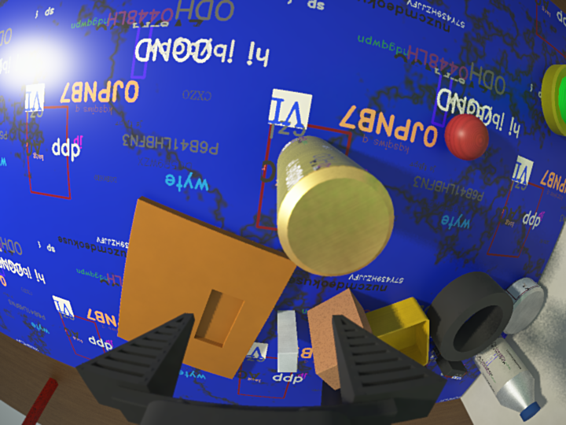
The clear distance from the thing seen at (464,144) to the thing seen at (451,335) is 0.15 m.
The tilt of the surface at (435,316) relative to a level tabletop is 90 deg.
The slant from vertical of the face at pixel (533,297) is 89 deg.
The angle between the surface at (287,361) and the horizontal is 0 deg.
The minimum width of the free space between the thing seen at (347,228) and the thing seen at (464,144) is 0.10 m.
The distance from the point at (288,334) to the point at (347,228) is 0.19 m.
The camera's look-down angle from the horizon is 69 deg.
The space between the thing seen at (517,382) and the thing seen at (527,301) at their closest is 0.02 m.
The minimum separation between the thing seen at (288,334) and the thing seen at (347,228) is 0.13 m.
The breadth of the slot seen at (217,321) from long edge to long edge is 0.04 m.
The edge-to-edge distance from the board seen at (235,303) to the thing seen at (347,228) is 0.06 m.
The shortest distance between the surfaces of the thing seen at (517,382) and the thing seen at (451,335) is 0.05 m.
